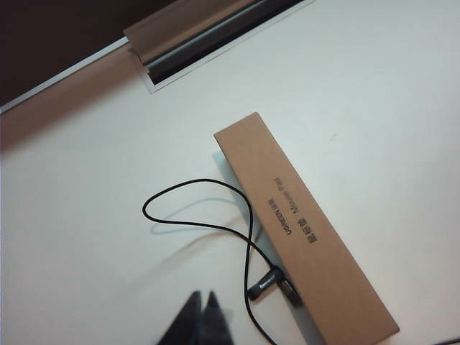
Hey, is the box near (347, 310) within 10 cm of your fingertips right now? (yes/no) Answer: No
